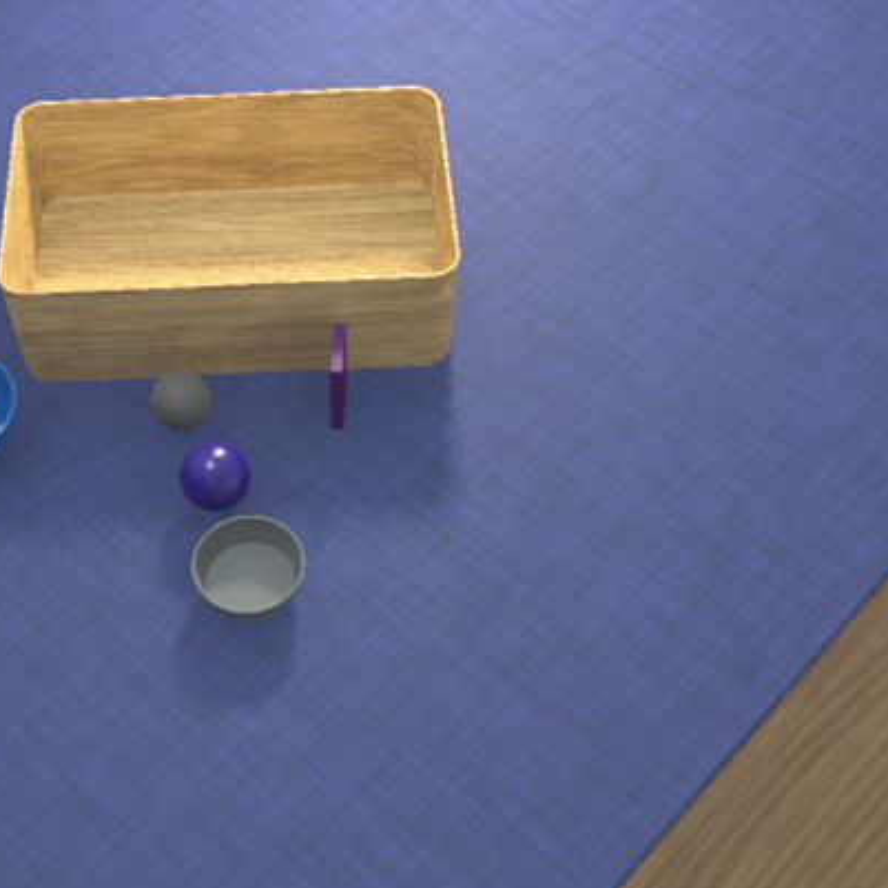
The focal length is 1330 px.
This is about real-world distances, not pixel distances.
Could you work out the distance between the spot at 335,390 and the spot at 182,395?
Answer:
approx. 8.8 cm
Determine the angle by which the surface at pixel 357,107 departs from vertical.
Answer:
approx. 0°
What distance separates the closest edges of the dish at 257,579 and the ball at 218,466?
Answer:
approx. 1.4 cm
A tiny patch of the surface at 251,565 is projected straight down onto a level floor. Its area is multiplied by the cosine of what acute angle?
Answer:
approx. 0°
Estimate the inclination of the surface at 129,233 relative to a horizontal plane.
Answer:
approx. 0°
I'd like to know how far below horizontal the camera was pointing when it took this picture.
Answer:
approx. 54°
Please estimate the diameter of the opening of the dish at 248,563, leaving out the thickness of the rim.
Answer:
approx. 5.8 cm
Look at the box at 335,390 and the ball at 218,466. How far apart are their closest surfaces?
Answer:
approx. 6.1 cm
